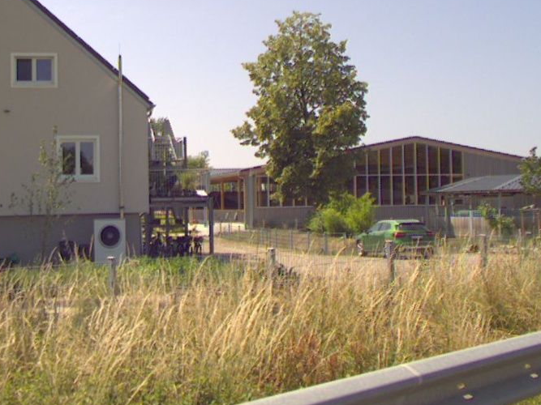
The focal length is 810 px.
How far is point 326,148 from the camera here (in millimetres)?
52787

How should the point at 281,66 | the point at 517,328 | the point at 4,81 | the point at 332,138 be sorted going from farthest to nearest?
the point at 281,66, the point at 332,138, the point at 4,81, the point at 517,328

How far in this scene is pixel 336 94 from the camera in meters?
58.0

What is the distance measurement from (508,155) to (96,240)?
5527cm

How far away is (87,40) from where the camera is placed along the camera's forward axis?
95.3 feet

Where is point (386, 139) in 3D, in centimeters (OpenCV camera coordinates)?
(976, -528, 7247)

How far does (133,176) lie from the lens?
29.2 meters

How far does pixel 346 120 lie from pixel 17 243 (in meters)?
30.4

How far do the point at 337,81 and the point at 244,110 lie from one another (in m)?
6.40

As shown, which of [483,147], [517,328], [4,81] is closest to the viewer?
[517,328]

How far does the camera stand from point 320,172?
53.2 metres

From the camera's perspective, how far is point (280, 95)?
2162 inches

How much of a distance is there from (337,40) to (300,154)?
26.6 ft

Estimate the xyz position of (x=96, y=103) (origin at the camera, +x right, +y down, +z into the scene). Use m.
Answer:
(-6.33, -3.49, 28.82)

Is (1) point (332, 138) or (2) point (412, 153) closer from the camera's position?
(1) point (332, 138)

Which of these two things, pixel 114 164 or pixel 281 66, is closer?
pixel 114 164

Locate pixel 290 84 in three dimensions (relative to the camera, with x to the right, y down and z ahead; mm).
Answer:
(1260, -7636, 55037)

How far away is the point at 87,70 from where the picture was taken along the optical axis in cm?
2872

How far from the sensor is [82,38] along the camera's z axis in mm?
28887

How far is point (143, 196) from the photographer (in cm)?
2933

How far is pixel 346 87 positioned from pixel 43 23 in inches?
1251

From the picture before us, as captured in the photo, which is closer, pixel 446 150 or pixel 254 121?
pixel 254 121

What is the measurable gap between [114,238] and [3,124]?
568 cm
